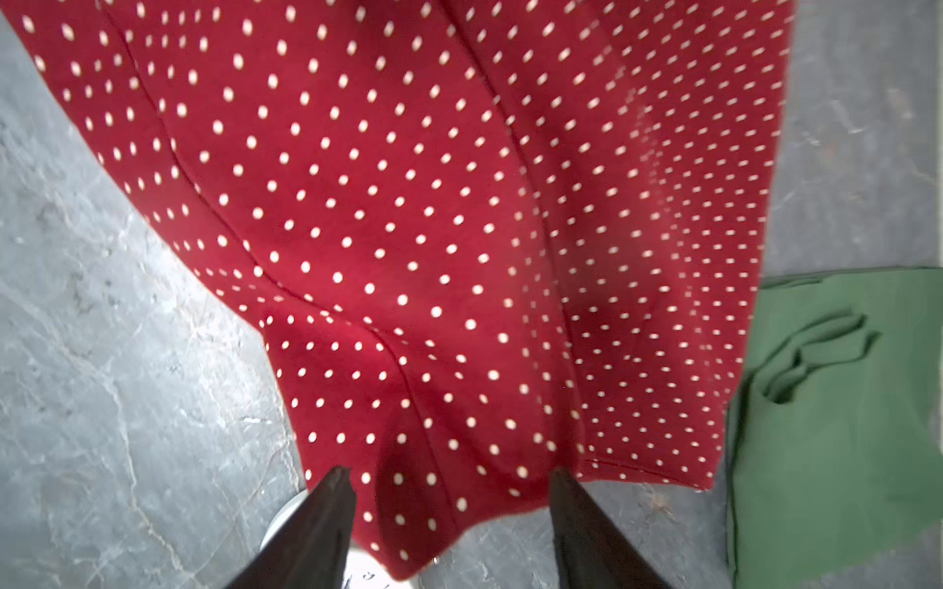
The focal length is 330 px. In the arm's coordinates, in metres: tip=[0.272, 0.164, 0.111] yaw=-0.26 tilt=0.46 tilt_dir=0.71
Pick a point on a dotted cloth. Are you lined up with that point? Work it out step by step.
Dotted cloth: pixel (463, 189)
Going straight down, the gripper lands at: (425, 408)
Gap right in the picture ~ 0.017 m
Gap up in the picture ~ 0.089 m
Picture right, in the arm's axes = (cos(yaw), sin(yaw)) = (cos(-0.26), sin(-0.26)) = (0.966, -0.257)
Picture up, in the arm's axes = (-sin(yaw), cos(yaw)) = (0.257, 0.966)
Move = gap right * picture right + gap up * picture up = 0.017 * (0.966, -0.257) + 0.089 * (0.257, 0.966) = (0.039, 0.082) m
Target = tip + move = (0.272, 0.164) + (0.039, 0.082) = (0.311, 0.246) m
Length of the move = sqrt(0.039**2 + 0.082**2) = 0.091 m
Lined up (within 0.02 m)? 0.091 >= 0.02, so no
